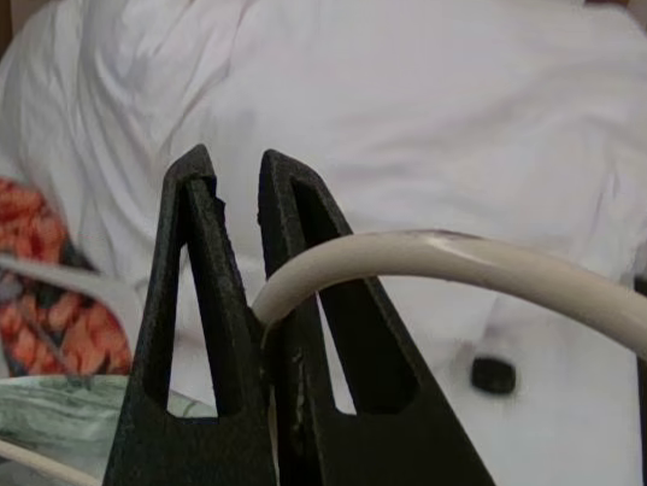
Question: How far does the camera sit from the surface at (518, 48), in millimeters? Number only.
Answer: 1030

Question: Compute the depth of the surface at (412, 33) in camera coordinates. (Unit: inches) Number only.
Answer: 39.7

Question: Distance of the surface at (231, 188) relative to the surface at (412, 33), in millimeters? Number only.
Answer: 304

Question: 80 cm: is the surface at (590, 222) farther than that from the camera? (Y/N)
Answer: Y

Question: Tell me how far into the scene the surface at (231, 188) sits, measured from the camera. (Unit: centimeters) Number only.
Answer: 96.3

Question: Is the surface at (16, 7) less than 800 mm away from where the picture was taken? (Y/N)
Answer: N

